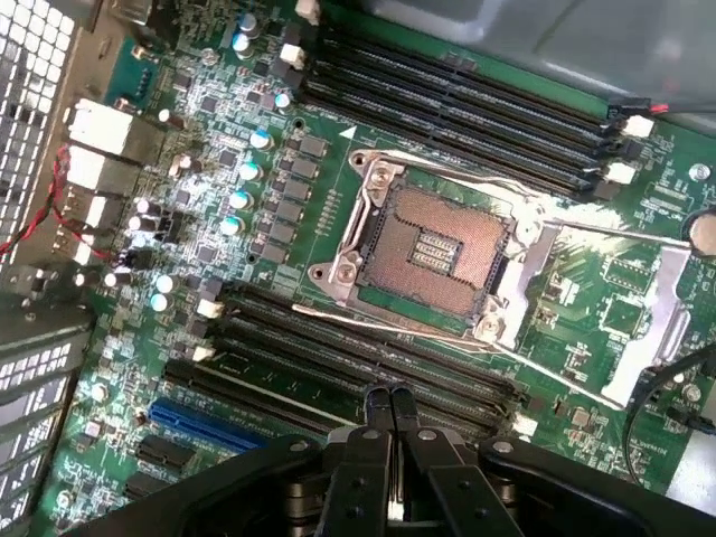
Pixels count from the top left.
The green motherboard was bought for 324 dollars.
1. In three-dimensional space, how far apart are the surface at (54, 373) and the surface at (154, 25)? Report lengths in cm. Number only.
16.0
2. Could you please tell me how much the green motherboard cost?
The green motherboard cost 324 dollars.
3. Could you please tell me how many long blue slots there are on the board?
There is one long blue slot.
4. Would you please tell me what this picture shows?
It shows a black gripper over a green computer motherboard with an open processor socket, inside a metal case.
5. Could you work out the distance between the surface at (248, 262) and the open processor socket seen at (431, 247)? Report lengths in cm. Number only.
8.6
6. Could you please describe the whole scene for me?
A green computer motherboard sits inside a metal case, with an open processor socket surrounded by a metal frame and banks of long black memory slots on either side of it. A blue slot, small capacitors and other components are spread over the board, and there are perforated metal panels at the left. A black gripper reaches in from the bottom of the picture.
